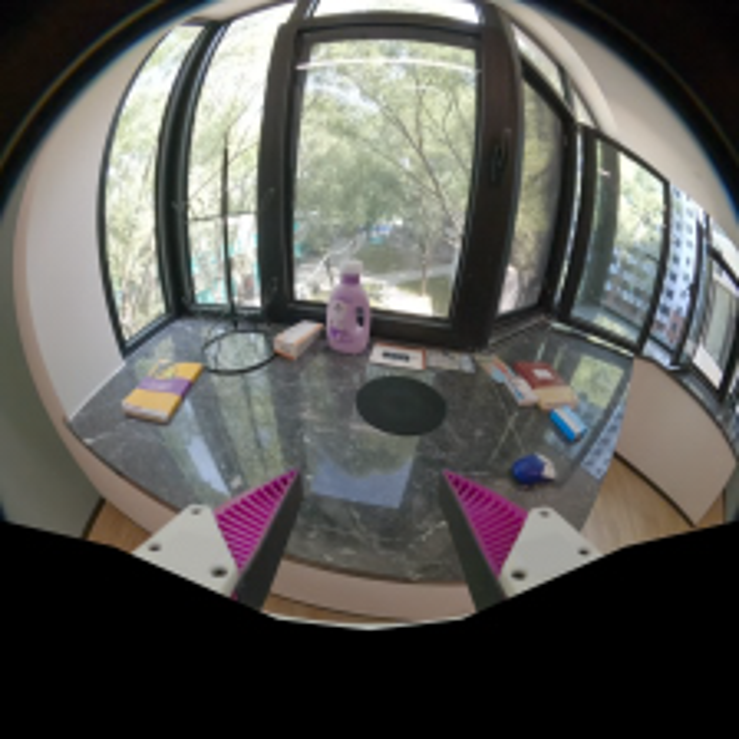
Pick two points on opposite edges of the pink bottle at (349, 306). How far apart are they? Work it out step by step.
Real size: about 11.3 cm
Edges: (328, 306), (367, 306)
Size in pixels = 367 - 328 = 39 px
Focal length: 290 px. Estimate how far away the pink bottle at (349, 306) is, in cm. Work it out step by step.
Depth = focal length * real size / size in pixels = 290 * 11.3 / 39 = 84.0 cm
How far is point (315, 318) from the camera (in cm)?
94.5
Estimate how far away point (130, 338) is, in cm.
79.4
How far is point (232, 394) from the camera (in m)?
0.670
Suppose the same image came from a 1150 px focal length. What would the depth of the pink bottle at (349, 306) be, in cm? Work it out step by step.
Depth = focal length * real size / size in pixels = 1150 * 11.3 / 39 = 333.2 cm
